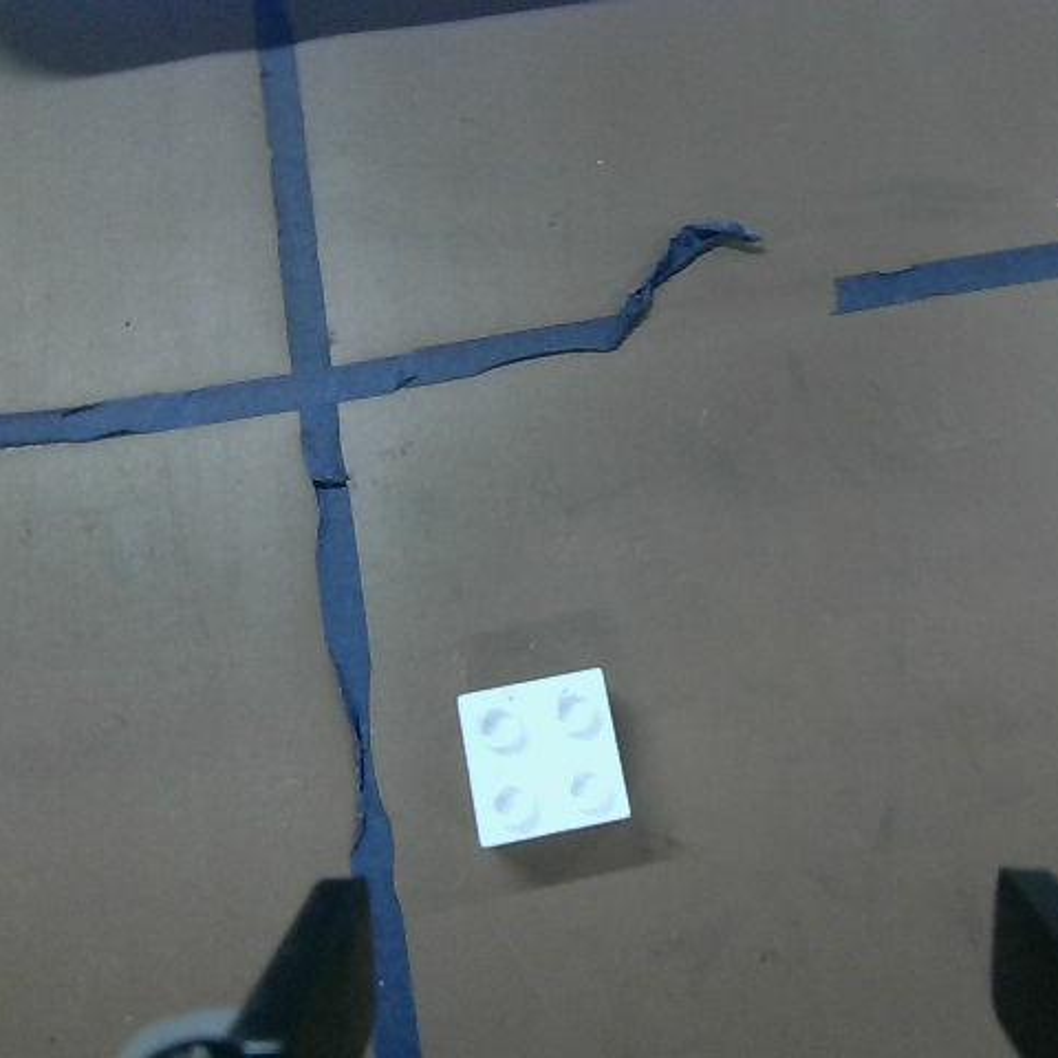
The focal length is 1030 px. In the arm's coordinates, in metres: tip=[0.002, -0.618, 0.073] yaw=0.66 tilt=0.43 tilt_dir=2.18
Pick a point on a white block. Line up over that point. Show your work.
White block: at (541, 739)
Where the gripper would land: (652, 889)
Offset right in the image ≈ -0.023 m
Offset up in the image ≈ 0.031 m
Image right, in the arm's axes = (cos(yaw), sin(yaw)) = (cos(0.66), sin(0.66)) = (0.790, 0.613)
Image up, in the arm's axes = (-sin(yaw), cos(yaw)) = (-0.613, 0.790)
Move = offset right * image right + offset up * image up = -0.023 * (0.790, 0.613) + 0.031 * (-0.613, 0.790) = (-0.037, 0.010) m
New position = tip + move = (0.002, -0.618) + (-0.037, 0.010) = (-0.035, -0.608) m
Length of the move = sqrt((-0.037)^2 + 0.010^2) = 0.038 m
Already lined up (within 0.02 m)? 0.038 >= 0.02, so no
